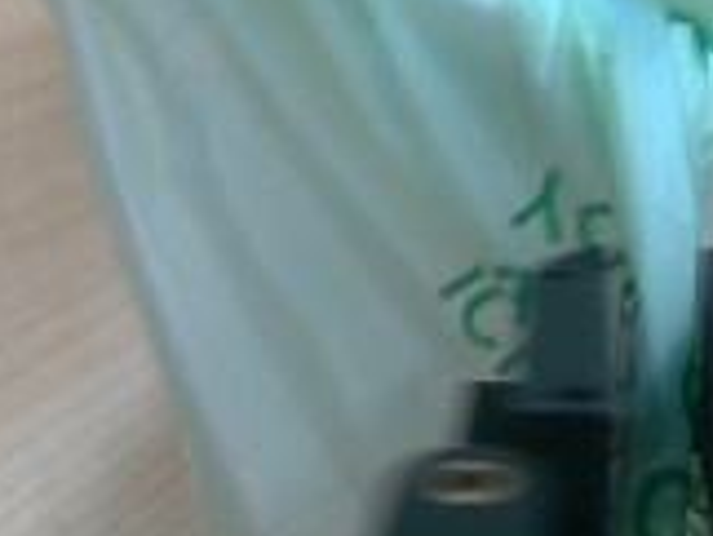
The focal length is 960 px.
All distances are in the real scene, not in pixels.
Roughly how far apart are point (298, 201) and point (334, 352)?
2.4cm

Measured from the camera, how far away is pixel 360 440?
15.3 cm

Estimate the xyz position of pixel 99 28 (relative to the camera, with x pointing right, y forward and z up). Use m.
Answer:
(-0.042, 0.177, 0.040)

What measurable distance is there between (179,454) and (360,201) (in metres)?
0.12

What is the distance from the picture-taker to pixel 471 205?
128mm

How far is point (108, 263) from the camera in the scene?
0.27 meters

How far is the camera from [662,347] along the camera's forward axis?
0.311 feet

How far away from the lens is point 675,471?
0.304ft

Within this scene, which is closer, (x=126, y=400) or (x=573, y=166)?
(x=573, y=166)

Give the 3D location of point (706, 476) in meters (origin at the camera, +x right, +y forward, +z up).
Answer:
(0.032, 0.085, -0.019)

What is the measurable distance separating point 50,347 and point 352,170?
0.450 ft

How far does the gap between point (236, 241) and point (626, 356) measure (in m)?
0.08

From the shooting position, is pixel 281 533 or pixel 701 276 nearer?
pixel 701 276

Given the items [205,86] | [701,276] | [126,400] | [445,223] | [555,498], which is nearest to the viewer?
[555,498]

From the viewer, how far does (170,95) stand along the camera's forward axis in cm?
16.8

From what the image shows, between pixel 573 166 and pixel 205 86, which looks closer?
pixel 573 166

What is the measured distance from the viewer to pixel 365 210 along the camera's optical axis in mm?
142

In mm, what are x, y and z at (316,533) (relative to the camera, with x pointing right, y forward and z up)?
(-6, 164, -44)

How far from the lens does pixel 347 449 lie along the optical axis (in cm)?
15.5

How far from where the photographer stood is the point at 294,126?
0.15 m

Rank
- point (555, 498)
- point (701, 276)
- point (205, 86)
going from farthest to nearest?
1. point (205, 86)
2. point (701, 276)
3. point (555, 498)

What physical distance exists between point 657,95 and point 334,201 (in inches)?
2.15

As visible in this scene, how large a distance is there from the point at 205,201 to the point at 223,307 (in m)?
0.02
